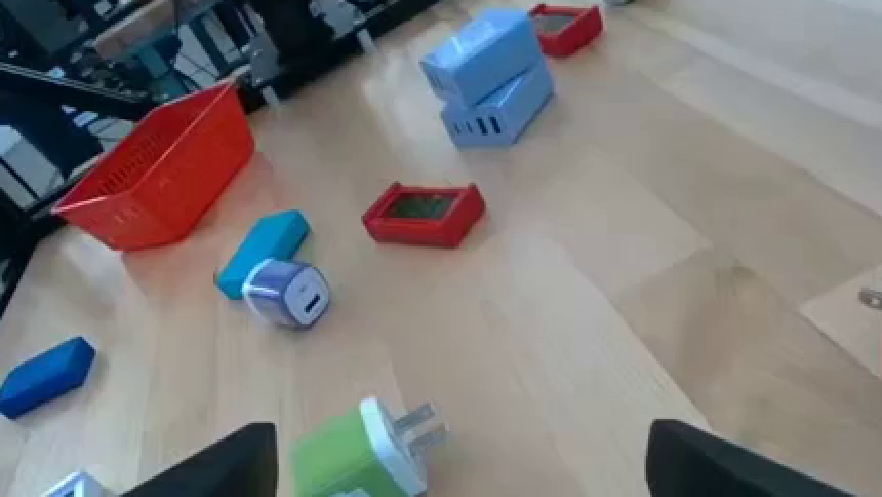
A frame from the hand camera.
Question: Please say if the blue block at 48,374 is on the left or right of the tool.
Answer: left

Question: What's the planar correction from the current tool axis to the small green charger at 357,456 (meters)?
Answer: left 0.028 meters, down 0.062 meters

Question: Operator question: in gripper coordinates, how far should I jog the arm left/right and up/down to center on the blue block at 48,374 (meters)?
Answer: left 0.242 meters, down 0.114 meters

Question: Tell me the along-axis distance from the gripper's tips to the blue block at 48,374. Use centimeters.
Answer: 29.3 centimeters

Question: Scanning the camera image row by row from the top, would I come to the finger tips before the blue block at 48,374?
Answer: no

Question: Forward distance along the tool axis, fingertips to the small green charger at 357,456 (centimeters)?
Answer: 10.4 centimeters

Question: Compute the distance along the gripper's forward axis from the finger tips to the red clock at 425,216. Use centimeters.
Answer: 26.1 centimeters

